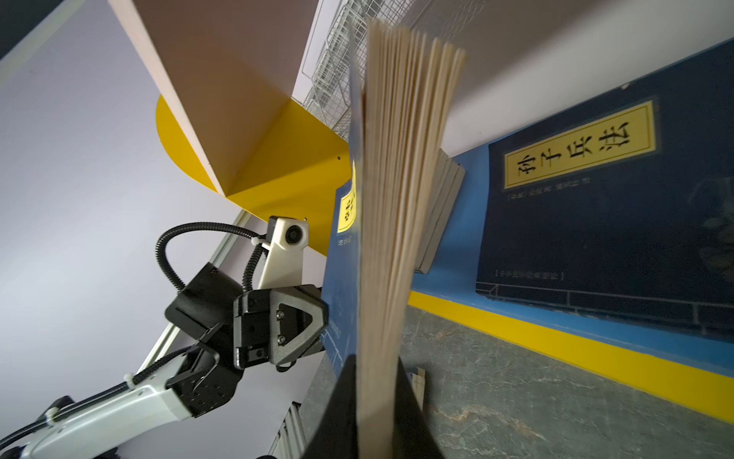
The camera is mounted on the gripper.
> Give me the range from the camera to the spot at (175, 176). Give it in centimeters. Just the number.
67.9
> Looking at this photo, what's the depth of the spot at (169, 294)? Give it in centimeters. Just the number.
65.5
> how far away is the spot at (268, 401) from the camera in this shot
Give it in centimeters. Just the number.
73.8
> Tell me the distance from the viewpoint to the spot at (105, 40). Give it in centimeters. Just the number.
63.8
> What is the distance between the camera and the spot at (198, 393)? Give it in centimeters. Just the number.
30.1
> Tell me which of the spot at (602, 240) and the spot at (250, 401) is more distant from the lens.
spot at (250, 401)
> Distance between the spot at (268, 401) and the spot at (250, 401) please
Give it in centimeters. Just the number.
4.7
